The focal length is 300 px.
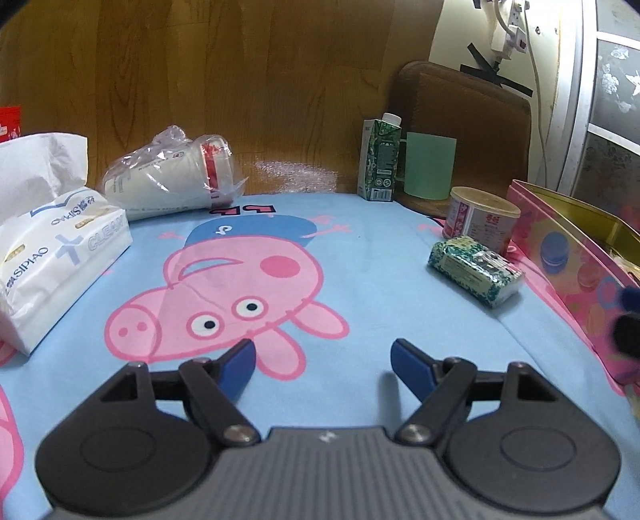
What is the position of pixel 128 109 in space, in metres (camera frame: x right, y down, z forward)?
(-0.294, -0.243, 0.314)

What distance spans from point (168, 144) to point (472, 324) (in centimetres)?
38.5

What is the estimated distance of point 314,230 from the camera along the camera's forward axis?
304mm

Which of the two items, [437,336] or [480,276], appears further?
[480,276]

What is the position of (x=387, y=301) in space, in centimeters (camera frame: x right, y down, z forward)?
(4.3, 2.0, 21.5)

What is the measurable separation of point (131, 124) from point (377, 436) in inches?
18.97

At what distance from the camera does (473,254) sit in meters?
0.236

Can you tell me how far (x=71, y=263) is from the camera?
0.534 ft

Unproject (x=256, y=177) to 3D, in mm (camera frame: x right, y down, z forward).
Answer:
(-109, -146, 425)

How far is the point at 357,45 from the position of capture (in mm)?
351

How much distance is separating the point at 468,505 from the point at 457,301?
20.3 centimetres

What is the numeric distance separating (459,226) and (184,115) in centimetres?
39.9

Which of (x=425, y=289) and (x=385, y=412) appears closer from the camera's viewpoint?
(x=385, y=412)

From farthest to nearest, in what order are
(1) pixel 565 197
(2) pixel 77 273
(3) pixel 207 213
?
(1) pixel 565 197 → (3) pixel 207 213 → (2) pixel 77 273

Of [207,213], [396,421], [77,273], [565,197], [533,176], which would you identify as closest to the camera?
[396,421]

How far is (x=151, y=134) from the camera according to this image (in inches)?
13.80

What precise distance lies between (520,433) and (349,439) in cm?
3.9

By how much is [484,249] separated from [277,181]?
31.2cm

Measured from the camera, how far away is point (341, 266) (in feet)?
0.820

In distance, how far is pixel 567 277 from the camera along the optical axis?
0.229m

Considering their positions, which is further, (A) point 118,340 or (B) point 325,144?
(B) point 325,144

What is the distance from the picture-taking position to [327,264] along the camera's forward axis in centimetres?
25.0

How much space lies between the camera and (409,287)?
0.232 m
